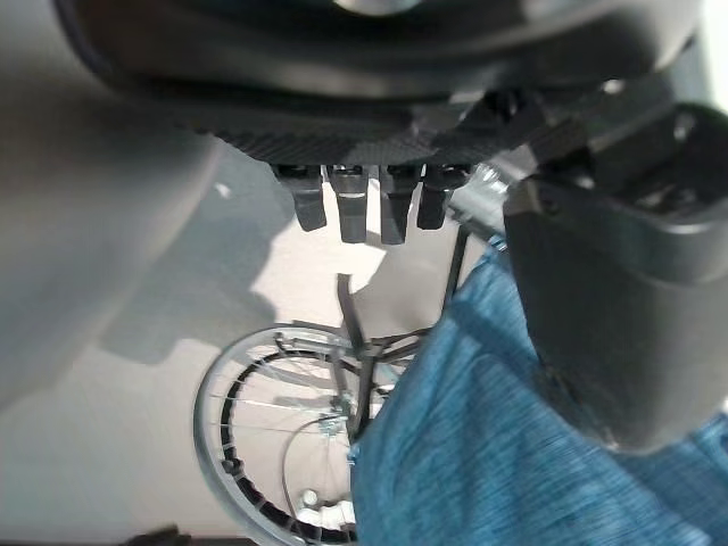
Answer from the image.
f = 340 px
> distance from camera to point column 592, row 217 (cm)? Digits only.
6.2
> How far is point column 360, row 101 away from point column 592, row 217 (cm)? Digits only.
4.6
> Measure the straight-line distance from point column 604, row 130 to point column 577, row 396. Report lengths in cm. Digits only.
7.5
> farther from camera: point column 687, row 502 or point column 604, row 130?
point column 687, row 502
